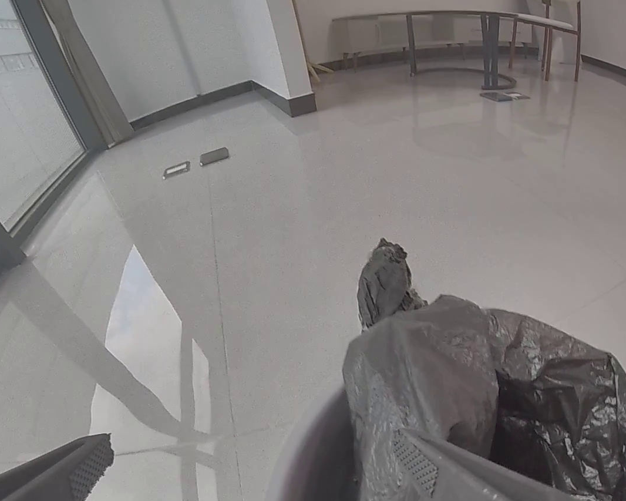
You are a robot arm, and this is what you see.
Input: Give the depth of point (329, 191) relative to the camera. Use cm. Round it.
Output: ~83 centimeters
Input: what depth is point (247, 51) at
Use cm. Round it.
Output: ~204 centimeters
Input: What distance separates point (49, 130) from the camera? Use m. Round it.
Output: ~1.43 meters
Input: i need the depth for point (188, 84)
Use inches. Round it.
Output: ~88 inches
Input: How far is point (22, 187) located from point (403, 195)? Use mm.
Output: ~1688 millimeters
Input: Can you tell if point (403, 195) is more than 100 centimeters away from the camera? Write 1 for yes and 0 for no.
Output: 0
